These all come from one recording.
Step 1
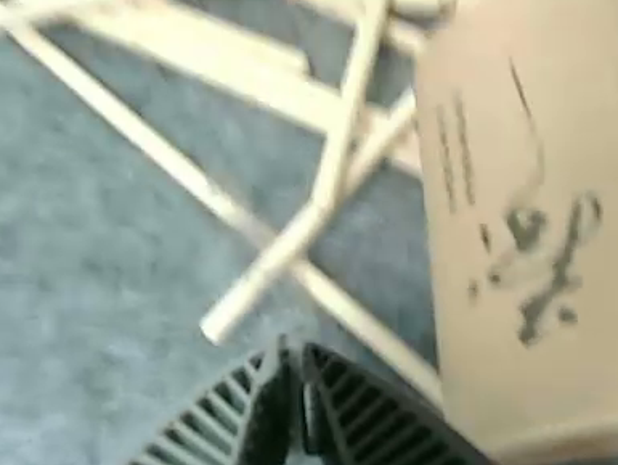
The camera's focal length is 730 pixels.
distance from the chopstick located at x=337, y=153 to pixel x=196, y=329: 52 millimeters
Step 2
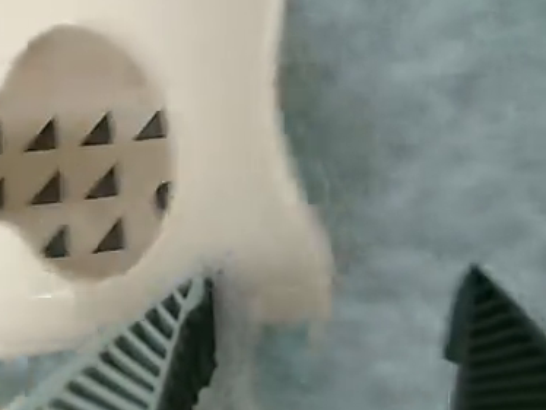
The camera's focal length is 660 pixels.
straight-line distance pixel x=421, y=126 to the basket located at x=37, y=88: 87 millimeters
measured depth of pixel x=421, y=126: 156 millimeters
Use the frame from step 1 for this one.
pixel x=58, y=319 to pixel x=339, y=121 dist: 78 millimeters
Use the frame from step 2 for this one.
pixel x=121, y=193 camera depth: 147 millimeters
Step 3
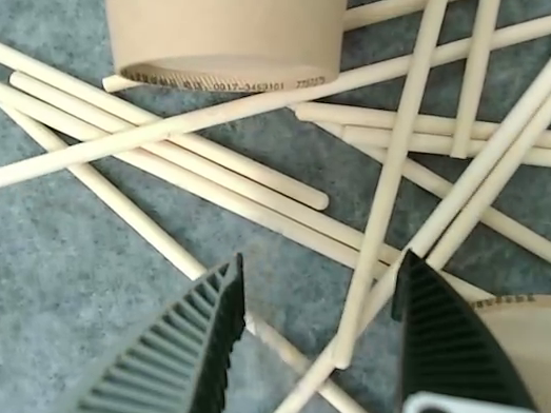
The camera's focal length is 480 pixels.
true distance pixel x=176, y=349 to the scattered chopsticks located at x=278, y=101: 70 millimeters
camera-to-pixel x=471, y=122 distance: 130 millimeters
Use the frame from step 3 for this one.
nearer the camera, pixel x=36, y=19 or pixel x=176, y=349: Pixel x=176, y=349
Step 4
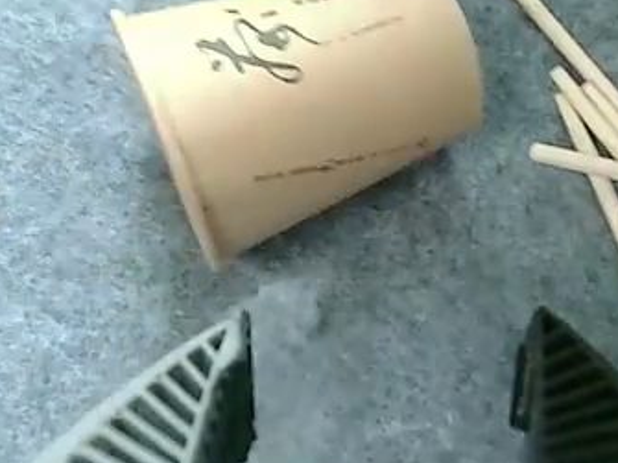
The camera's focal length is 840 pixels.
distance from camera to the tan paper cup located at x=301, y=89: 183 millimeters
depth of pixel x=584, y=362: 112 millimeters
